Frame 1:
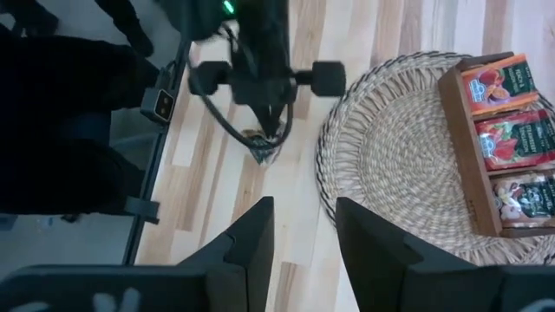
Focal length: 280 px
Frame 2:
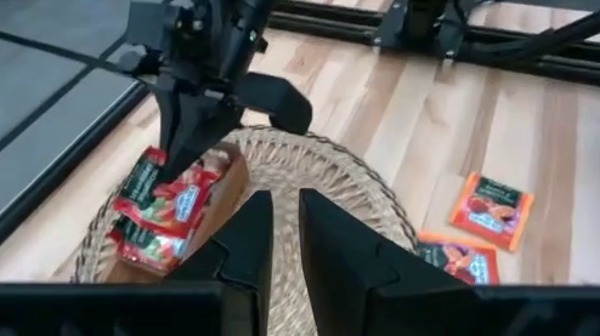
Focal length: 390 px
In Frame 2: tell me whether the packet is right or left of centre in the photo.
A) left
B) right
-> B
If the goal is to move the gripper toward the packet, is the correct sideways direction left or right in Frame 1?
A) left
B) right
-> B
